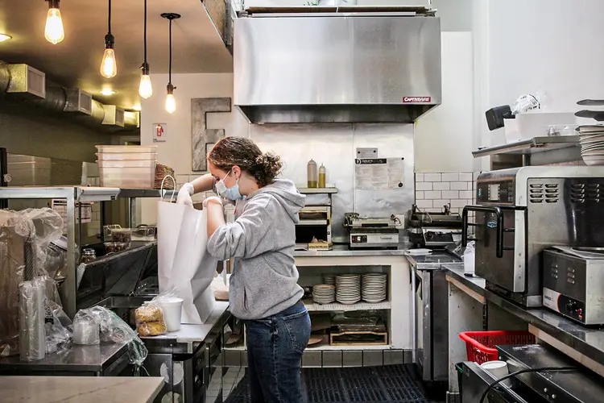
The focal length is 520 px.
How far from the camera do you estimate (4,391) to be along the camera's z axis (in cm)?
146

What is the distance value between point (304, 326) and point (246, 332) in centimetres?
26

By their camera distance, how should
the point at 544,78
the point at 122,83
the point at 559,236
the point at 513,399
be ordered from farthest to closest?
the point at 122,83
the point at 544,78
the point at 559,236
the point at 513,399

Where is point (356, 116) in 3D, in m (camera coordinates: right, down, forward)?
(0.53, -0.83, 5.06)

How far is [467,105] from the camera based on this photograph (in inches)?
204

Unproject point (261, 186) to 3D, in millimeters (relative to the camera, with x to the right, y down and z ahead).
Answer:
(-188, -69, 2387)

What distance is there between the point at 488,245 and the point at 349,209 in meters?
2.47

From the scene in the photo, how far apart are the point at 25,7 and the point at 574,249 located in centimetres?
388

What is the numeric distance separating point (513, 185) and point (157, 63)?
378 centimetres

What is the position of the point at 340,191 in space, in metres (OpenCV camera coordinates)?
(0.38, -0.10, 5.14)

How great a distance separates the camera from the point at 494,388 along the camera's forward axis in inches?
82.3

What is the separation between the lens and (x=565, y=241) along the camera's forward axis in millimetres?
2383

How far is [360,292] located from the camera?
15.1ft

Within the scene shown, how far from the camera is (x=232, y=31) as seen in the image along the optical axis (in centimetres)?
483

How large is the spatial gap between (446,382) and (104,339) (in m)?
2.82

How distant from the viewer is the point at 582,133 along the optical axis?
2.45 meters

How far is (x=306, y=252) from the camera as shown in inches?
172

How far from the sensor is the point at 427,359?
13.1 feet

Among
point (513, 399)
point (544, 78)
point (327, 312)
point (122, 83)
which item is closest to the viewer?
point (513, 399)

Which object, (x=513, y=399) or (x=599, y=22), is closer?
(x=513, y=399)

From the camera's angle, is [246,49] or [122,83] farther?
[122,83]

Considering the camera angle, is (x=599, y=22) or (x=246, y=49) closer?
(x=599, y=22)

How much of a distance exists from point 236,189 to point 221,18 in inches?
100
